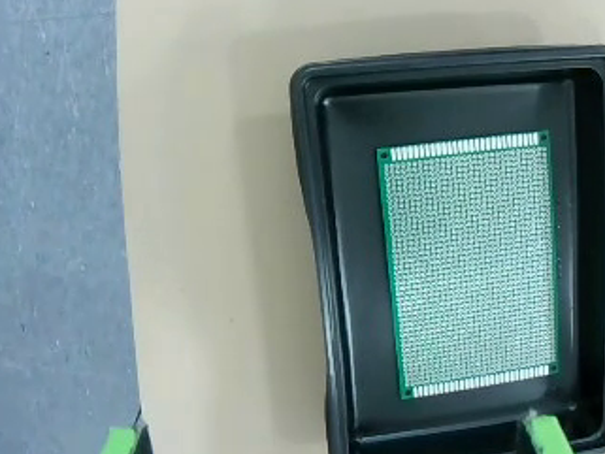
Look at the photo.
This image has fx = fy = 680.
> Hooking the BCB and towing it leftward across the picture would take it which way, away from the centre or toward the centre?
toward the centre
> To hold on to the BCB with a single half-width crop, which side should I cut away, left or right?
left
